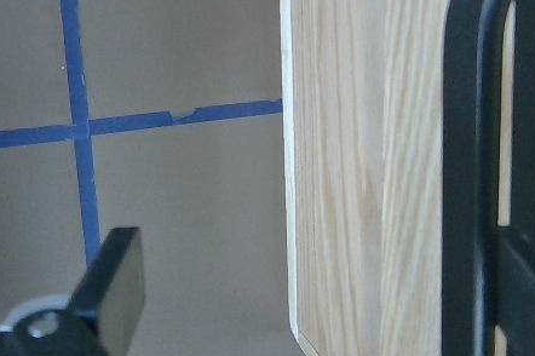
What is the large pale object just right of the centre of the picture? It is a light-coloured wooden object with visible grain and a pale edge.
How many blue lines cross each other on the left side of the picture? Two lines.
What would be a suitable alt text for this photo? A close view of a pale wooden object beside a grey-brown surface marked with crossing blue lines, with dark parts at the edges.
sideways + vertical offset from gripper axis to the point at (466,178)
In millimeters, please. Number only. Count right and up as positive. (+36, +26)
